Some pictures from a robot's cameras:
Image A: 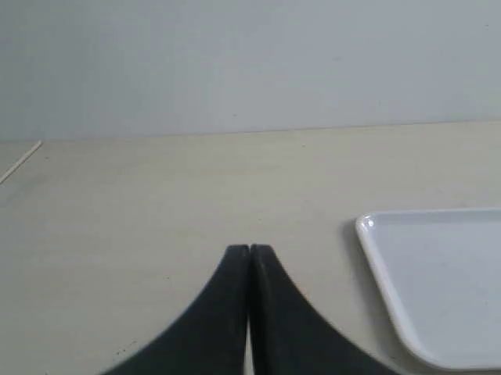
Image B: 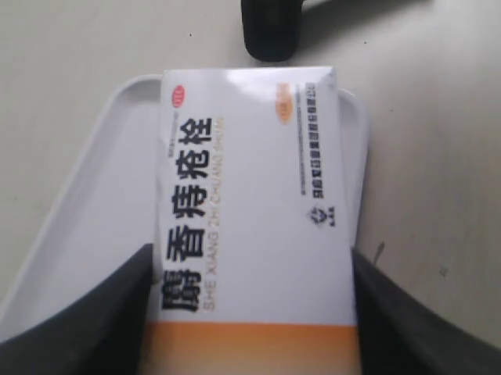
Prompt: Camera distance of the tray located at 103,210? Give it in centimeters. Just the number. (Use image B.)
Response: 26

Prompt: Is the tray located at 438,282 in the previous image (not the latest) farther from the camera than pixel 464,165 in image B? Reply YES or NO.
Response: YES.

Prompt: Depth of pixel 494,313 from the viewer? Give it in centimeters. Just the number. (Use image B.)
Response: 19

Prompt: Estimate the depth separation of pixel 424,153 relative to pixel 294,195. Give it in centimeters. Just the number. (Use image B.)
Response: 13

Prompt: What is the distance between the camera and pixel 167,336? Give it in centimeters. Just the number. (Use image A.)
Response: 7

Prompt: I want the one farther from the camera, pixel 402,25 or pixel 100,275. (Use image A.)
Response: pixel 402,25

